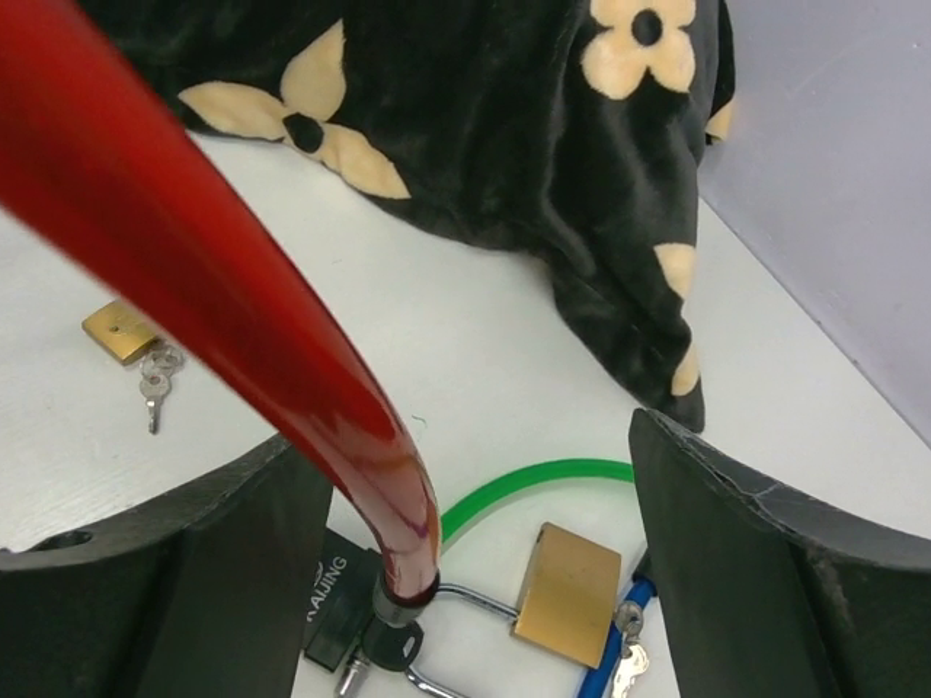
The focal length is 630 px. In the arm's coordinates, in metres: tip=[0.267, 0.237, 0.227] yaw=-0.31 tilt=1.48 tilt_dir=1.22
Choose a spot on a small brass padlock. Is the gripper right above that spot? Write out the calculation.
Small brass padlock: pixel (118, 327)
Where the gripper would land: (339, 591)
Gap right in the picture ≈ -0.133 m
Gap up in the picture ≈ 0.126 m
Picture right, in the arm's axes = (cos(yaw), sin(yaw)) = (cos(-0.31), sin(-0.31)) = (0.952, -0.305)
Picture up, in the arm's axes = (-sin(yaw), cos(yaw)) = (0.305, 0.952)
Move = gap right × picture right + gap up × picture up = -0.133 × (0.952, -0.305) + 0.126 × (0.305, 0.952) = (-0.088, 0.161) m
Target = tip + move = (0.267, 0.237) + (-0.088, 0.161) = (0.179, 0.398) m
Distance to move = √((-0.088)² + 0.161²) = 0.183 m
Lined up (within 0.02 m)? 0.183 ≥ 0.02, so no
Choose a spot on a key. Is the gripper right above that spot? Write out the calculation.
Key: pixel (156, 384)
Where the gripper would land: (339, 591)
Gap right in the picture ≈ -0.109 m
Gap up in the picture ≈ 0.103 m
Picture right, in the arm's axes = (cos(yaw), sin(yaw)) = (cos(-0.31), sin(-0.31)) = (0.952, -0.305)
Picture up, in the arm's axes = (-sin(yaw), cos(yaw)) = (0.305, 0.952)
Move = gap right × picture right + gap up × picture up = -0.109 × (0.952, -0.305) + 0.103 × (0.305, 0.952) = (-0.072, 0.131) m
Target = tip + move = (0.267, 0.237) + (-0.072, 0.131) = (0.195, 0.368) m
Distance to move = √((-0.072)² + 0.131²) = 0.149 m
Lined up (within 0.02 m)? 0.149 ≥ 0.02, so no
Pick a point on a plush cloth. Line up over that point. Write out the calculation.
Plush cloth: pixel (517, 117)
Where the gripper would land: (339, 591)
Gap right in the picture ≈ 0.057 m
Gap up in the picture ≈ 0.262 m
Picture right, in the arm's axes = (cos(yaw), sin(yaw)) = (cos(-0.31), sin(-0.31)) = (0.952, -0.305)
Picture up, in the arm's axes = (-sin(yaw), cos(yaw)) = (0.305, 0.952)
Move = gap right × picture right + gap up × picture up = 0.057 × (0.952, -0.305) + 0.262 × (0.305, 0.952) = (0.134, 0.232) m
Target = tip + move = (0.267, 0.237) + (0.134, 0.232) = (0.401, 0.469) m
Distance to move = √(0.134² + 0.232²) = 0.268 m
Lined up before moving (within 0.02 m)? 0.268 ≥ 0.02, so no
